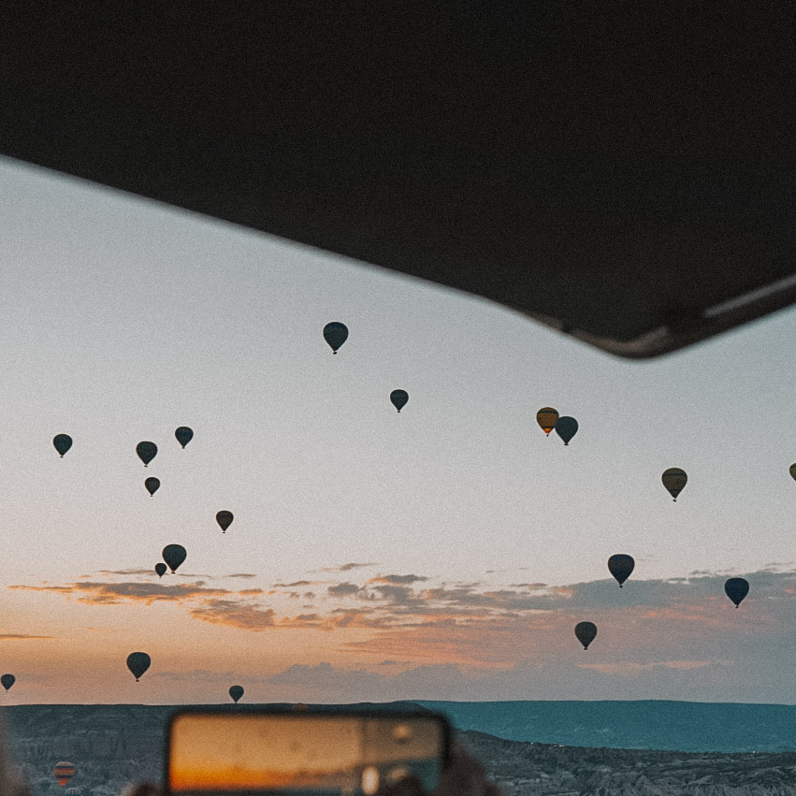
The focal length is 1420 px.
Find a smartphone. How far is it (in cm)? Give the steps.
Location: (294, 771)
Endpoints: (169, 787), (447, 747)
Size in pixels = sqrt((447 - 169)^2 + (787 - 747)^2) = 281 px
Real size ≈ 14.6 cm
Depth = focal length * real size / size in pixels = 1420 * 14.6 / 281 = 73.8 cm
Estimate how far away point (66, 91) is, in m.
0.972
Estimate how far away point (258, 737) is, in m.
0.734
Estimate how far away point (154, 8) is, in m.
0.934
